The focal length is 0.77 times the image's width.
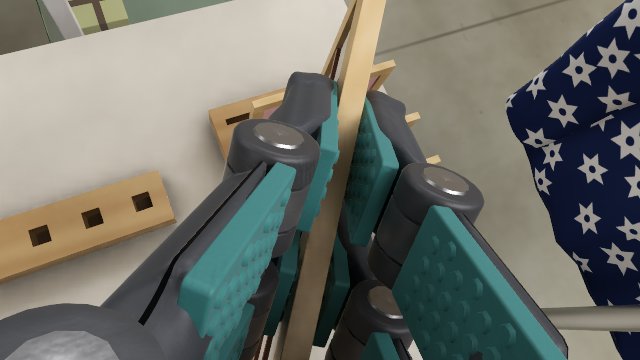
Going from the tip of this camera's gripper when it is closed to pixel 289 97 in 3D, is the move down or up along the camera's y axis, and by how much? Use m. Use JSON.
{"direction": "up", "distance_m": 0.022}

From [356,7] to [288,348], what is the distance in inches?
3.58

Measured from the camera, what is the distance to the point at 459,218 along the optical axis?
8.2 cm

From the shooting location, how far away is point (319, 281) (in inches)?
4.19

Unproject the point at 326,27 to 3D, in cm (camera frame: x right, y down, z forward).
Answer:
(0.8, -19.7, 63.8)

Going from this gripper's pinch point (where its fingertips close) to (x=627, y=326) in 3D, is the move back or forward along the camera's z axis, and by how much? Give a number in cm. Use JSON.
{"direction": "forward", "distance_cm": 30.6}

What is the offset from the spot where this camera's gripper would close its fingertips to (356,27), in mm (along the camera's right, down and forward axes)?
(9, -42, -5)

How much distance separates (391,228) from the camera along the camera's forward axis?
0.091 m

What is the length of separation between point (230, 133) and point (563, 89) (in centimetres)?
36.5

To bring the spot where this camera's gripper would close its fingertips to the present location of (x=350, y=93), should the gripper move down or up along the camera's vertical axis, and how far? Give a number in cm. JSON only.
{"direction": "up", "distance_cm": 2.4}

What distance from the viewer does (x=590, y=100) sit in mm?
506

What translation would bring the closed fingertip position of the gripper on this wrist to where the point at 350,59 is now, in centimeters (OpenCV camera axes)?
(0.7, -3.3, -0.8)

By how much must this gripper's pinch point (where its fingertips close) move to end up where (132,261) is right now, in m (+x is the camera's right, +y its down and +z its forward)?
(-0.197, 0.082, 0.388)

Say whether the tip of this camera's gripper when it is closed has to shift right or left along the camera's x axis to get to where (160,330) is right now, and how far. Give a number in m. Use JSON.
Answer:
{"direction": "left", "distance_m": 0.017}

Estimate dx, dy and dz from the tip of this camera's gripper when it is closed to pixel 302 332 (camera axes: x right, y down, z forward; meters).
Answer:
(-0.004, 0.029, -0.026)

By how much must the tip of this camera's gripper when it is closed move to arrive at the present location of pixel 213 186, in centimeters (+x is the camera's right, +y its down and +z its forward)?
(-12.0, 0.4, 42.6)

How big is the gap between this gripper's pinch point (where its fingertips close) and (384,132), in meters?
0.030

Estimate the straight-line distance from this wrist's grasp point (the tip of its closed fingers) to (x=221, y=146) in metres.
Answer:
0.434

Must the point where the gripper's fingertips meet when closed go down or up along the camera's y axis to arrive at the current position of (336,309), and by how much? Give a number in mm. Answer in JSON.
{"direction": "down", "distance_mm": 26}

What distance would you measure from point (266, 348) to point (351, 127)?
69 millimetres
